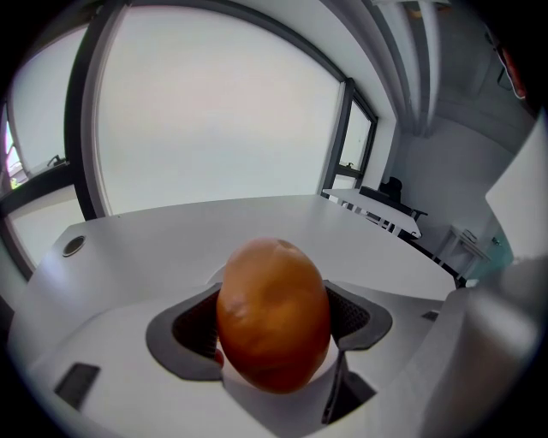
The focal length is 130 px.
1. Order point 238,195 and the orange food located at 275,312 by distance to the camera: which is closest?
The orange food located at 275,312.
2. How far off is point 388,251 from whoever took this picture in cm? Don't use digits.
Twenty-six centimetres.
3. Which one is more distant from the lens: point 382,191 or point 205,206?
Point 382,191.
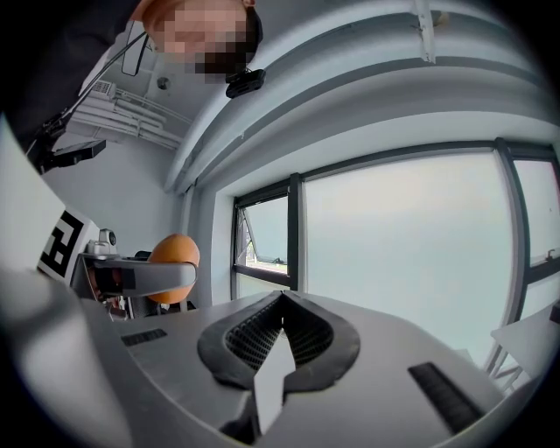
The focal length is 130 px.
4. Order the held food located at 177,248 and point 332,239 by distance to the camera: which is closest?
The held food located at 177,248.
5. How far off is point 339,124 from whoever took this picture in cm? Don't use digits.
Fifty-eight centimetres.
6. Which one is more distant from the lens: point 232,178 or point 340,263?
Point 232,178.
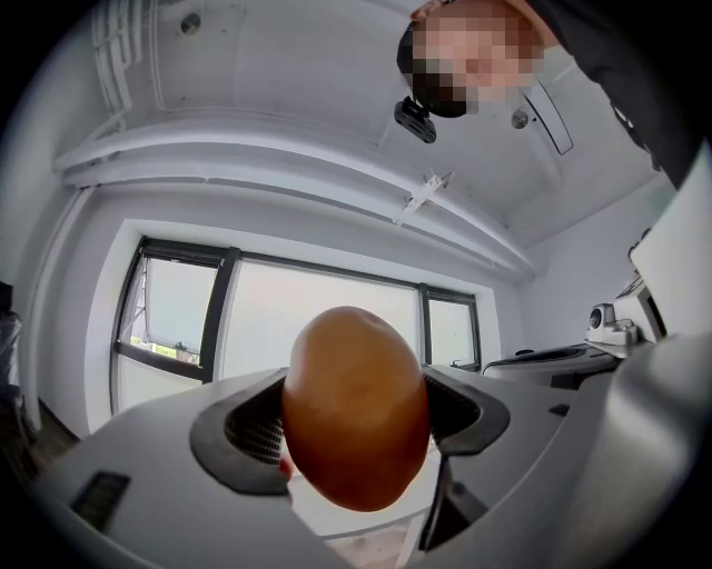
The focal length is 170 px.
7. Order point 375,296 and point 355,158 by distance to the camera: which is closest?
Point 355,158.
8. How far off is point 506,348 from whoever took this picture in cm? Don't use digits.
One hundred forty-five centimetres.
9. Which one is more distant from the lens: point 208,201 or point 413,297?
Point 413,297.
